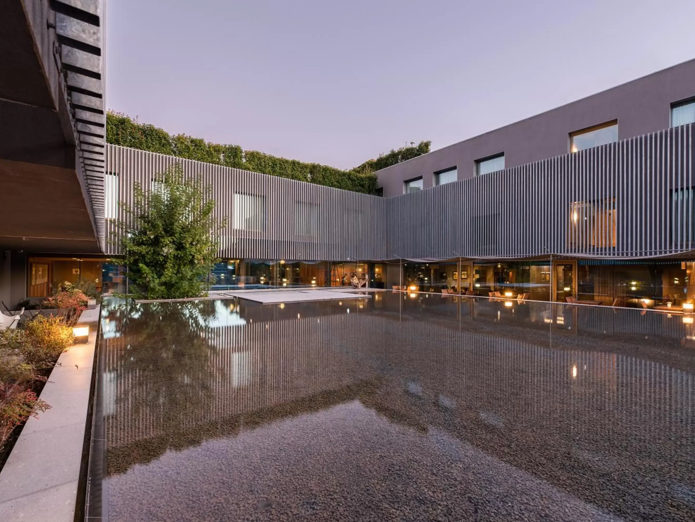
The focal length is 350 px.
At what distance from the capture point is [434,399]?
3.66 metres

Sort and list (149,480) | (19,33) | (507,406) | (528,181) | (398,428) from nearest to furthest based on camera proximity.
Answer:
(19,33), (149,480), (398,428), (507,406), (528,181)

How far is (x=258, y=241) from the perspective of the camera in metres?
18.7

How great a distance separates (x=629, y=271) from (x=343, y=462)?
1611cm

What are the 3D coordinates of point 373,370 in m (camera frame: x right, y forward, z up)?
(0.36, 4.70, -1.48)

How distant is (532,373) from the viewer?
15.0ft

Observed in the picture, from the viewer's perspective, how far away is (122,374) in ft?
14.4

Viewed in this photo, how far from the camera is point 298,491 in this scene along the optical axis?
2.11m

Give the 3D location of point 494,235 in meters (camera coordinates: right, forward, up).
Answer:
(7.63, 18.11, 1.35)

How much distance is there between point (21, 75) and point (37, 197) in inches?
100

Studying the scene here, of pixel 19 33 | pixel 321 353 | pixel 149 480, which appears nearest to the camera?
pixel 19 33

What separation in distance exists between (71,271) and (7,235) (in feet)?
39.7

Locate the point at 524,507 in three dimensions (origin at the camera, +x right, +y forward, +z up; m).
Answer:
(1.02, 2.00, -1.41)

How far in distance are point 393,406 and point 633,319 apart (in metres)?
10.1

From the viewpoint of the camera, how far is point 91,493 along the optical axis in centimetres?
208

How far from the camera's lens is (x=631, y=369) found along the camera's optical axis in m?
4.81

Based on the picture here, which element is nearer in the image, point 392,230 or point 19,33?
point 19,33

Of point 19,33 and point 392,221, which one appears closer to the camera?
point 19,33

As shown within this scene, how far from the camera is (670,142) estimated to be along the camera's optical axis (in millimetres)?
13150

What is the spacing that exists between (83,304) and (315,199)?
1327 cm

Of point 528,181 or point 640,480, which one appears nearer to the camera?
point 640,480

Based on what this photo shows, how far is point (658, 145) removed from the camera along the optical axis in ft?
44.0

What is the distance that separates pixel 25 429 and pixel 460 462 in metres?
3.35
